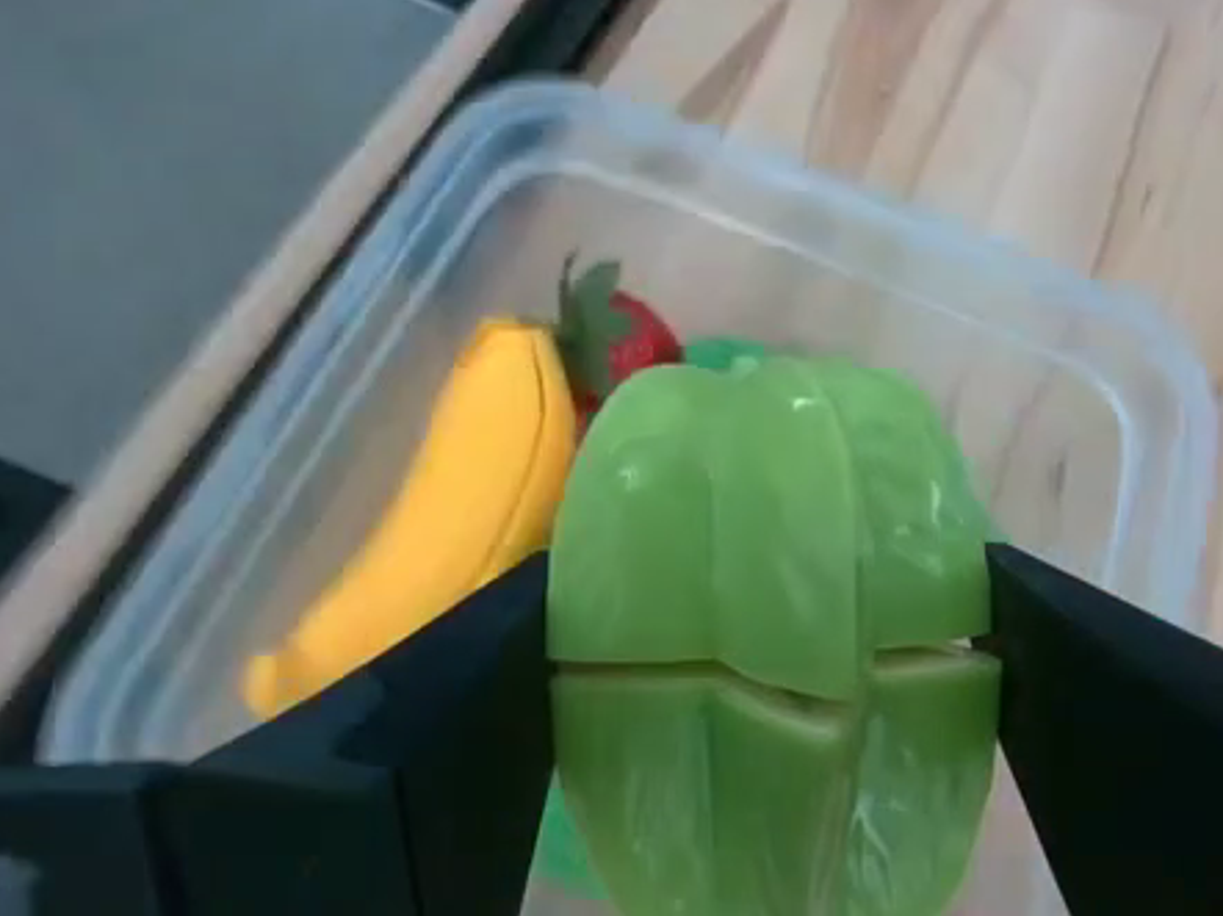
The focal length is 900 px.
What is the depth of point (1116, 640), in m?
0.08
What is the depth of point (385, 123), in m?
0.27
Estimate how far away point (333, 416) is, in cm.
17.7
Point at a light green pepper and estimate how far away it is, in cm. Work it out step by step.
Pixel: (776, 629)
Endpoints: (549, 637), (972, 637)
Apparent size = 972 - 549 = 423 px
Physical size ≈ 4.2 cm
Depth = focal length × physical size / apparent size = 900 × 4.2 / 423 = 8.9 cm
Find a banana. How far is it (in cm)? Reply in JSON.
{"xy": [427, 524], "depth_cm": 18.8}
